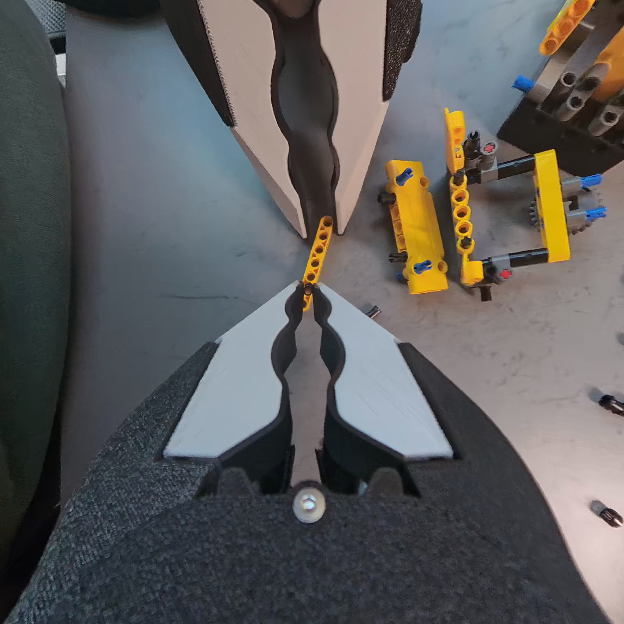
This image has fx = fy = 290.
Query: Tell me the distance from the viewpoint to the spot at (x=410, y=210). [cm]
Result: 15.8 cm from the camera.
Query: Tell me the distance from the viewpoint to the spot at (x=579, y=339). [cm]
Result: 15.8 cm from the camera.
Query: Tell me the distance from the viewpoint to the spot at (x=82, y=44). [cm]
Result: 19.7 cm from the camera.
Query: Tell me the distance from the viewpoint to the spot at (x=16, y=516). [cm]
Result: 16.8 cm from the camera.
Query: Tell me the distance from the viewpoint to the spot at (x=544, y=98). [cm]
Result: 13.8 cm from the camera.
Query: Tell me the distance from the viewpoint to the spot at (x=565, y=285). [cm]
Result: 16.1 cm from the camera.
